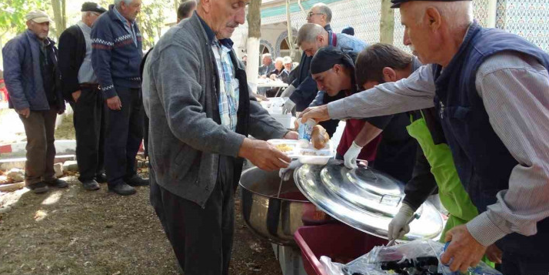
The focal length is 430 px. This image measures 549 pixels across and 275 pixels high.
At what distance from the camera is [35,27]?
5.16 meters

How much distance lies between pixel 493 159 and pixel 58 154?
22.8ft

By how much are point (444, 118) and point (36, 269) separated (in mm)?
3494

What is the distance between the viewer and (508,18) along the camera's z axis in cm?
674

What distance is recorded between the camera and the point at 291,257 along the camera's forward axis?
113 inches

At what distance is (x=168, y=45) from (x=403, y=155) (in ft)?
6.08

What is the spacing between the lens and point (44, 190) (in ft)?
17.3

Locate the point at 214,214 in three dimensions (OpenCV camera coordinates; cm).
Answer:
(-32, 41, 229)

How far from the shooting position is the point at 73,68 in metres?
5.19

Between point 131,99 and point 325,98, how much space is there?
2.57 metres

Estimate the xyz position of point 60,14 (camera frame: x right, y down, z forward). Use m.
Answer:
(-7.12, -4.09, 14.36)

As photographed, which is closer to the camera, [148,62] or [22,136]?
[148,62]

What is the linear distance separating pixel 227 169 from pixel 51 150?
3869 millimetres

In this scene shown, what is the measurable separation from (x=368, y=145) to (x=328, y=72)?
664 millimetres

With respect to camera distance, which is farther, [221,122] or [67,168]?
[67,168]

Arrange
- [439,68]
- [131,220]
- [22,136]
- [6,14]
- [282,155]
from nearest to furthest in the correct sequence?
[439,68] → [282,155] → [131,220] → [22,136] → [6,14]

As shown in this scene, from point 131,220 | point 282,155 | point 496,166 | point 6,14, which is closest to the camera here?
point 496,166

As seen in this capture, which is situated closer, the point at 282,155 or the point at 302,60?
the point at 282,155

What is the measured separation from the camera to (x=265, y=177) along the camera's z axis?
3.64 metres

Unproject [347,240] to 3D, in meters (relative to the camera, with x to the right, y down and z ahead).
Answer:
(0.43, 0.61, 2.56)

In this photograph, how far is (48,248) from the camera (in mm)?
3958

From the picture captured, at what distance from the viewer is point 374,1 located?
9.75 meters

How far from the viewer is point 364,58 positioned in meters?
2.77
